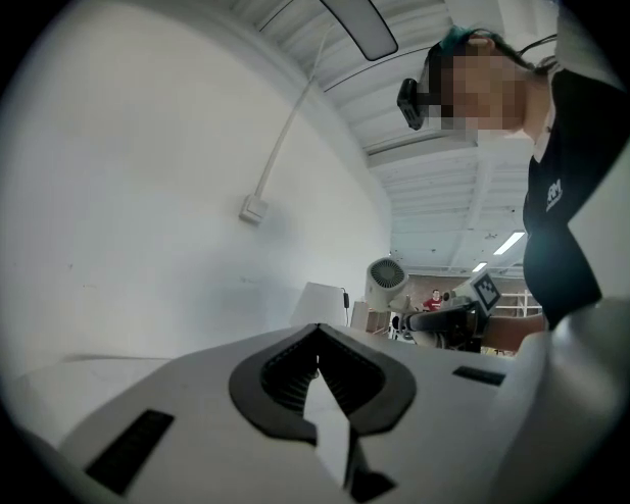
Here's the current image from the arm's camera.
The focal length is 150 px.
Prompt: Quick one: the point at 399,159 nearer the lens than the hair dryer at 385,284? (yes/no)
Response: no

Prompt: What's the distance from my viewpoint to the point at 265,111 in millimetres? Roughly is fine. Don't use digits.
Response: five hundred sixty-nine millimetres

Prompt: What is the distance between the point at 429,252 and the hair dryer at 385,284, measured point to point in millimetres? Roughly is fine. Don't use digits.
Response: four thousand five hundred seventy-three millimetres

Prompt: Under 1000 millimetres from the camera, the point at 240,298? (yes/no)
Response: yes

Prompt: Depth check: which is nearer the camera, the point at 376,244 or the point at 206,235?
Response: the point at 206,235

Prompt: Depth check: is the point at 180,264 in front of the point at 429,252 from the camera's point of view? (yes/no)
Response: yes

